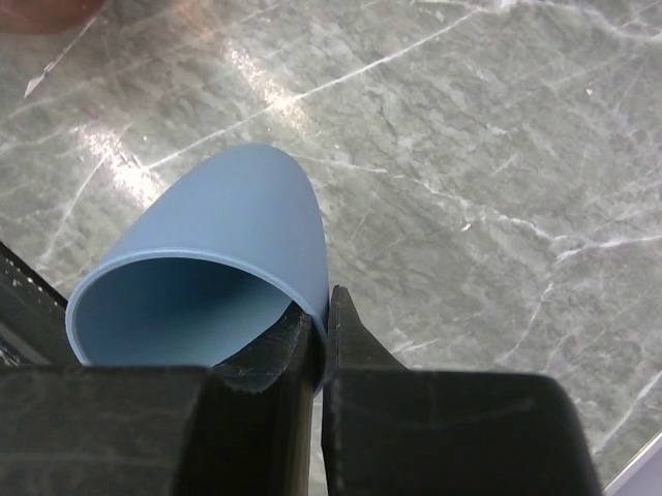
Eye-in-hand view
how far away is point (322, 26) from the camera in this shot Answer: 33.0 centimeters, roughly.
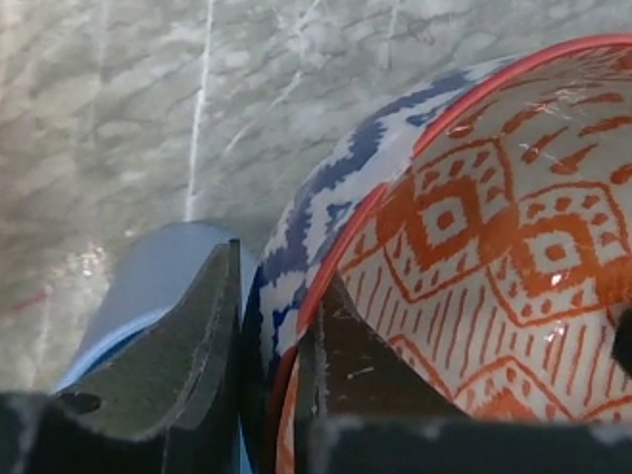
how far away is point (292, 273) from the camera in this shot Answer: 10.8 centimeters, roughly.
